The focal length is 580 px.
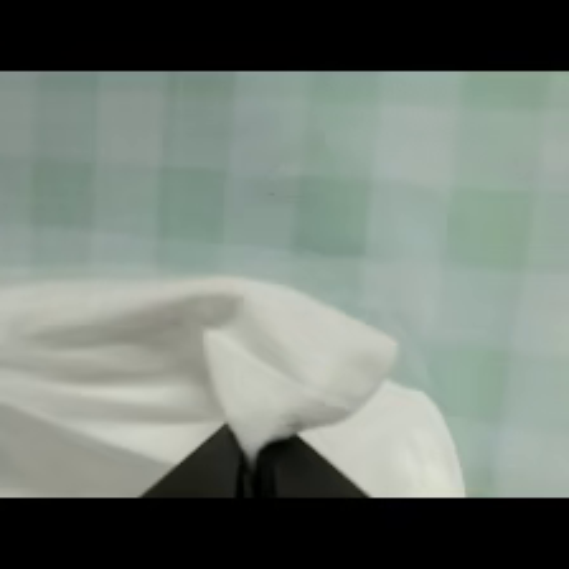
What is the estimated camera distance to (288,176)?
1.022 feet

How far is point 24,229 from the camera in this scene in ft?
1.130

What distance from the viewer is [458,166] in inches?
11.51

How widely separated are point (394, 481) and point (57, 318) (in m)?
0.208

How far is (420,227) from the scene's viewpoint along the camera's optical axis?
30.1 cm

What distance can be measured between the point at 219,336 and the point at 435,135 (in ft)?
0.498

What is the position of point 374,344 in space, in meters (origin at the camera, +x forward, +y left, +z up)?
(0.307, -0.067, -0.015)

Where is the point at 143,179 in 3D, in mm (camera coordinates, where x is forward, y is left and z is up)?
(329, 58, 78)

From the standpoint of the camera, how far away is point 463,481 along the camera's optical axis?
305 mm

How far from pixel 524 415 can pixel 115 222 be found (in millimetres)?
243

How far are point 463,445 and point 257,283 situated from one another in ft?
0.452

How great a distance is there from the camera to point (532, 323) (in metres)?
0.290

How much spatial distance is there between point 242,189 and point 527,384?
0.179 metres

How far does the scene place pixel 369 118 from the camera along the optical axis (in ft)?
0.981

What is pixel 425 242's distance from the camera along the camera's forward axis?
300mm

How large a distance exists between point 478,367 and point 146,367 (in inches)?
7.06

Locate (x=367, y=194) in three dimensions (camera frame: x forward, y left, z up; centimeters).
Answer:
(30.4, -6.3, 6.4)

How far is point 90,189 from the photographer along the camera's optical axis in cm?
33.7
